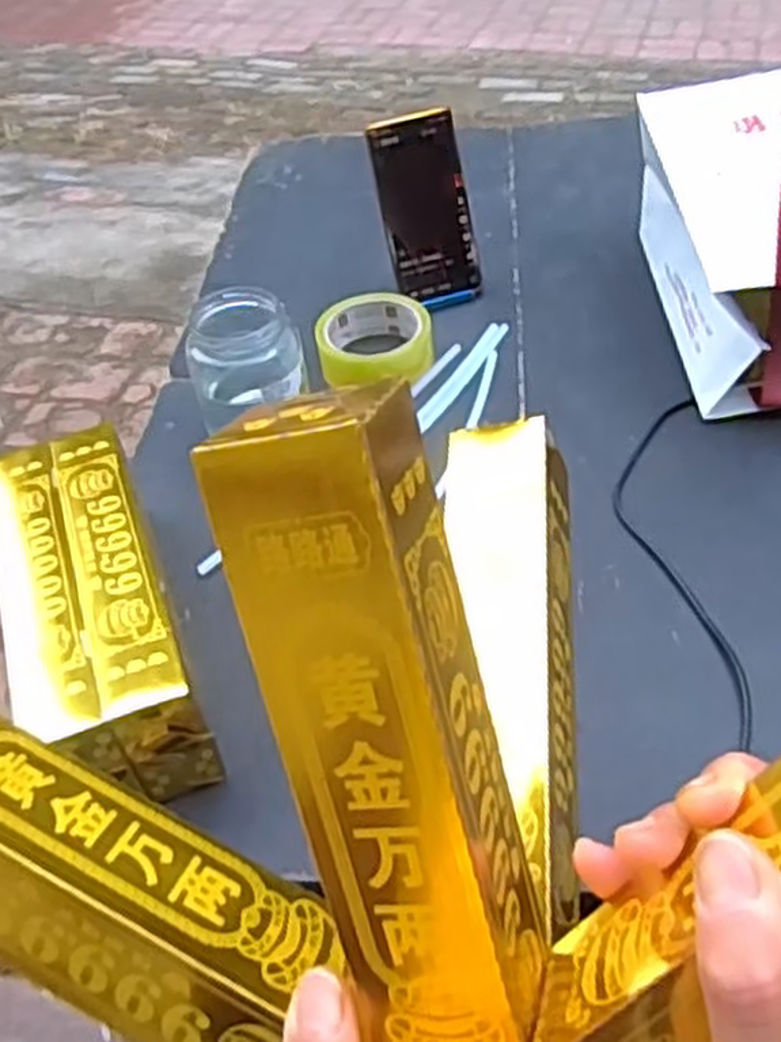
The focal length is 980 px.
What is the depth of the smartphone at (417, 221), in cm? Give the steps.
Edge pixels: (406, 115), (446, 306)
Physical size parallel to the image plane ≈ 16.6 cm
Size in pixels = √((446 - 406)² + (306 - 115)²) = 195 px
Depth = focal length × physical size / size in pixels = 980 × 16.6 / 195 = 83.4 cm
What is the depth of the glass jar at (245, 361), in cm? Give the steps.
Edge pixels: (220, 291), (259, 407)
Physical size parallel to the image plane ≈ 9.0 cm
Size in pixels = √((259 - 220)² + (407 - 291)²) = 122 px
Depth = focal length × physical size / size in pixels = 980 × 9.0 / 122 = 72.3 cm
